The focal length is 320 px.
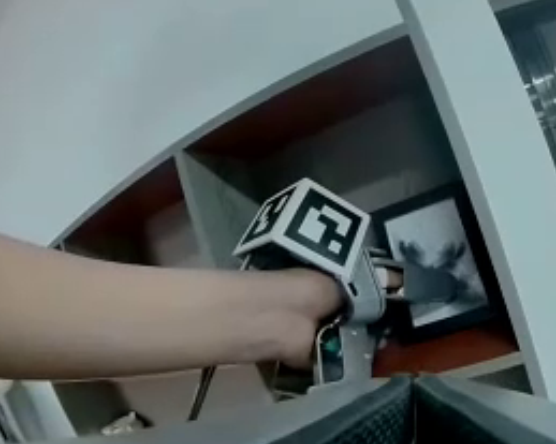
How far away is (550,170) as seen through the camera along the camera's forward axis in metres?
0.26

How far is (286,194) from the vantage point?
0.27 m

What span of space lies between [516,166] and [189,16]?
558mm

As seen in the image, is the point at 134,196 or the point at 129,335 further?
the point at 134,196

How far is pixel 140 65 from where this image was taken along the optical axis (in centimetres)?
59.6

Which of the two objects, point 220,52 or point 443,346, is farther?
point 220,52

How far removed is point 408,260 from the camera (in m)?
0.33

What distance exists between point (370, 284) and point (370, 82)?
192 millimetres

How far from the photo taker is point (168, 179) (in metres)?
0.43

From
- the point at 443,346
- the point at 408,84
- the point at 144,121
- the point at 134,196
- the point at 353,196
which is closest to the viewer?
the point at 443,346

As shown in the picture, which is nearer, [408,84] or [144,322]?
[144,322]

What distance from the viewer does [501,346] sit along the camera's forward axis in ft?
0.69

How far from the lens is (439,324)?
11.49 inches

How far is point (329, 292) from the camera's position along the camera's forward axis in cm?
23.2

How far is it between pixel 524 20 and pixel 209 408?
3.51 meters

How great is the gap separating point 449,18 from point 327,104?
0.19 m

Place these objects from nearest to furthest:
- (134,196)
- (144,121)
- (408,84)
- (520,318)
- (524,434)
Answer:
(524,434) < (520,318) < (408,84) < (134,196) < (144,121)

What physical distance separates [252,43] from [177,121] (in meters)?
0.17

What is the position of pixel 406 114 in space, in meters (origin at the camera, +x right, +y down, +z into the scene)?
(0.140, -0.125, 0.339)

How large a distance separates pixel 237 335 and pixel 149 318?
0.182 ft

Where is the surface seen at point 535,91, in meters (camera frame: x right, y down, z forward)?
(2.177, -1.220, 2.113)

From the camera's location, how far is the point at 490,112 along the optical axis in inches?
11.38

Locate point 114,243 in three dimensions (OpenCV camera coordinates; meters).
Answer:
(-0.281, 0.036, 0.582)
